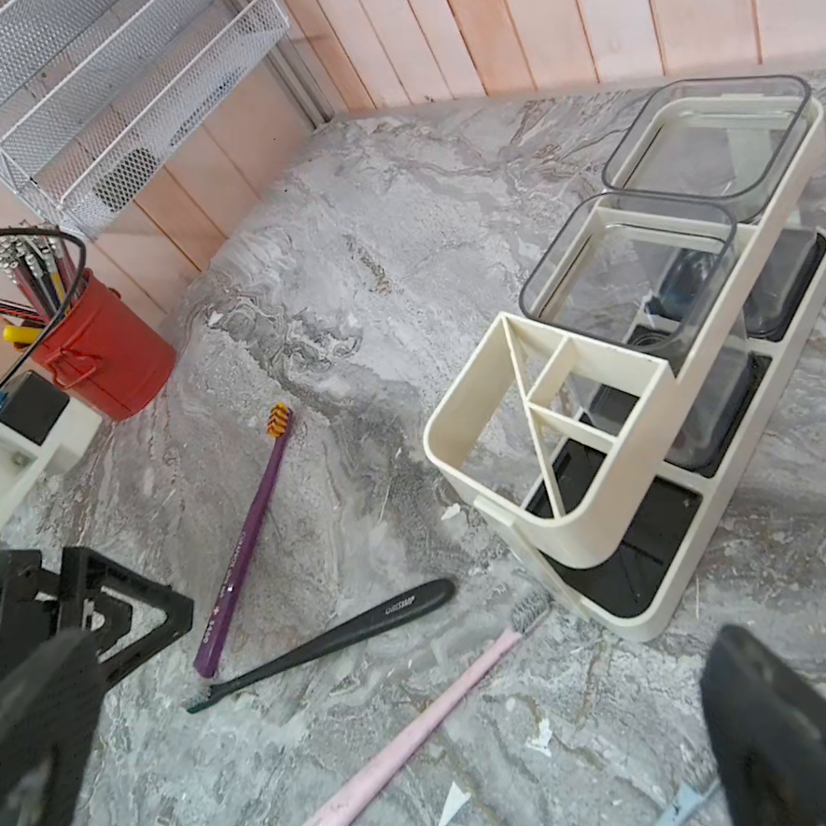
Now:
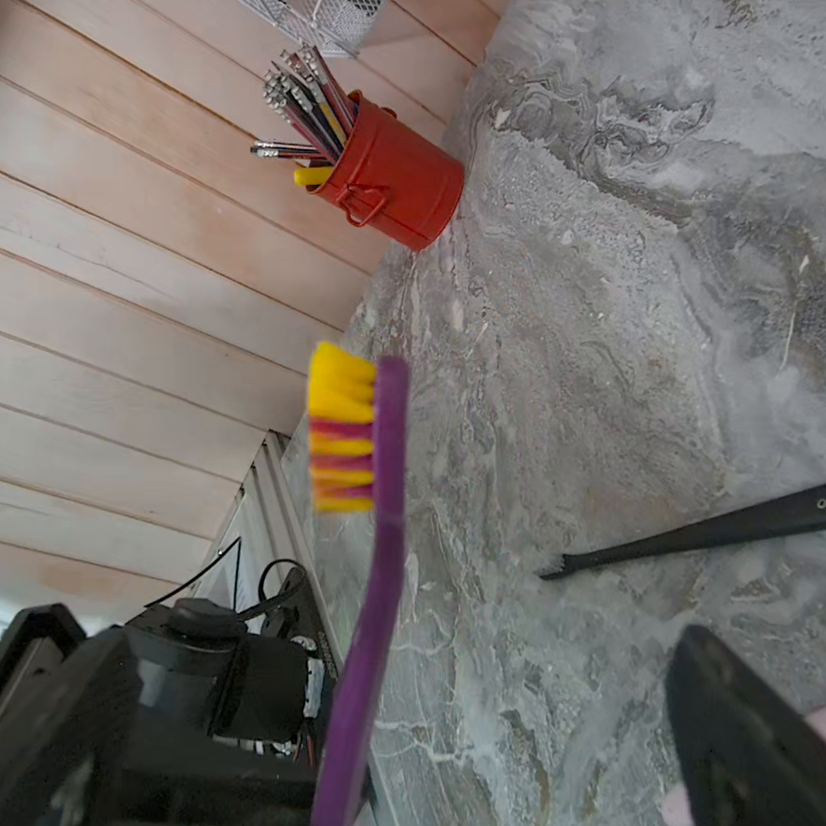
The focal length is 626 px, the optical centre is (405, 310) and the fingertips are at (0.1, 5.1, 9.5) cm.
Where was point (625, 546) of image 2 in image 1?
[260, 668]
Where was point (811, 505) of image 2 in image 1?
[382, 613]
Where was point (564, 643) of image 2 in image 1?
[199, 769]
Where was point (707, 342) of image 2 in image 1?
[337, 504]
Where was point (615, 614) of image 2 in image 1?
[246, 730]
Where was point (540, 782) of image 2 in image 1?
out of view
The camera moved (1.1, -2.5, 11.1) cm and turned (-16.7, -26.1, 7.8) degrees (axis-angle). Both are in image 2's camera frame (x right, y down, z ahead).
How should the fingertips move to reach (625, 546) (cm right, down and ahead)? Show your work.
Match in image 1: (260, 668)
Lens distortion: small, but non-square pixels can throw off triangulation
Depth ≈ 30.1 cm
Right of the camera ≈ 10.6 cm
Down from the camera ≈ 10.6 cm
Offset = (right, down, depth) - fingertips = (10.6, 10.6, 30.1) - (0.1, 5.1, 9.5) = (10.5, 5.5, 20.6) cm
If I closed now, would that point be between the fingertips? no
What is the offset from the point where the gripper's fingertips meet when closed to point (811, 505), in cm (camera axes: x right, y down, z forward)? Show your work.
Match in image 1: (382, 613)
Lens distortion: small
Without the rotation = (382, 613) rotated by (16.7, 26.1, -7.8) degrees = (704, 408)
Parallax in x = 704 - 811 = -107 px
Pixels from centre = 704 - 405 = 299 px
Depth = (focal length × move right - pixels from centre × move ahead) / parallax = (626 × 1.1 - 299 × 11.1) / (-107) = (688.6 - 3318.9) / (-107) = -2630.3 / (-107) = 24.6 cm
Right of the camera ≈ 16.0 cm
Down from the camera ≈ 7.2 cm
Offset = (right, down, depth) - fingertips = (16.0, 7.2, 24.6) - (0.1, 5.1, 9.5) = (15.9, 2.1, 15.1) cm
If I closed now, would that point be between the fingertips? no
